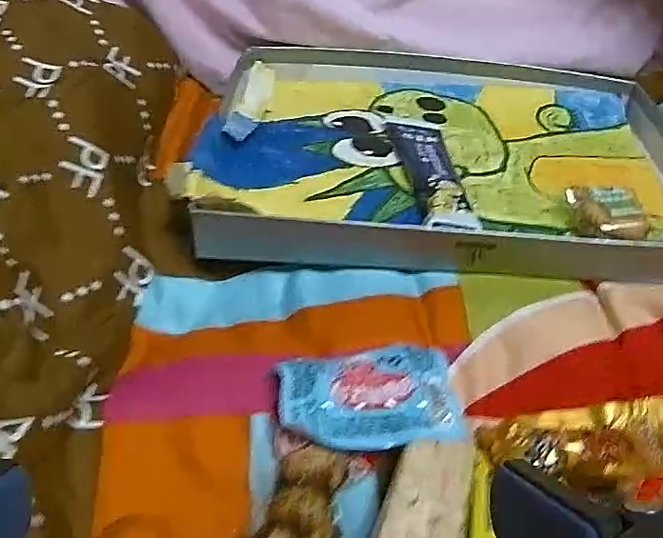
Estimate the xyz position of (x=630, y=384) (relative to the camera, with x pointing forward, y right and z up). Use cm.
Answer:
(37.9, 17.2, -6.4)

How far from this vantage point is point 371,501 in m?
0.33

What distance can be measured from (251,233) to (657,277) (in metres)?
0.26

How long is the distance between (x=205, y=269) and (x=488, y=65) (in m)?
0.32

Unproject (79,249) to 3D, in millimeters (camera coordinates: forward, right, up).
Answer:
(389, -143, 12)

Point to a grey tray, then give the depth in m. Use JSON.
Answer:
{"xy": [462, 255], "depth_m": 0.418}

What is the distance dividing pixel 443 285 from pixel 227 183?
0.516 ft

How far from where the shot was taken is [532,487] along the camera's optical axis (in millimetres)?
120

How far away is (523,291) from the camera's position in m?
0.42

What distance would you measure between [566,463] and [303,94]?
388mm

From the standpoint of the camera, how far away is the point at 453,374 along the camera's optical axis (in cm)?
39.0

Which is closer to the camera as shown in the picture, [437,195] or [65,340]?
[65,340]

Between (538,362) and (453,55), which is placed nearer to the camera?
(538,362)

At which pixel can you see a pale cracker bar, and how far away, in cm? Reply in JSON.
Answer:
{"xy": [419, 525], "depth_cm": 28.5}

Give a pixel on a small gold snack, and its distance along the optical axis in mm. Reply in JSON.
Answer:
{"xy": [600, 212], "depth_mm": 442}

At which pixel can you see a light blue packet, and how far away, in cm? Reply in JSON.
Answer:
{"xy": [362, 396], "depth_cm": 34.4}

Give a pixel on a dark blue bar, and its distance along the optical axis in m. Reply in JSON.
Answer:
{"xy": [429, 158], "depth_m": 0.506}

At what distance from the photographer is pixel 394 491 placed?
30.2 centimetres

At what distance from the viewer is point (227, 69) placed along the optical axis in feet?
1.95

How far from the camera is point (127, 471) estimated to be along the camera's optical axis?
0.32 meters

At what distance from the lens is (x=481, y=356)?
15.55 inches

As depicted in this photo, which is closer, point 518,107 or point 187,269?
point 187,269
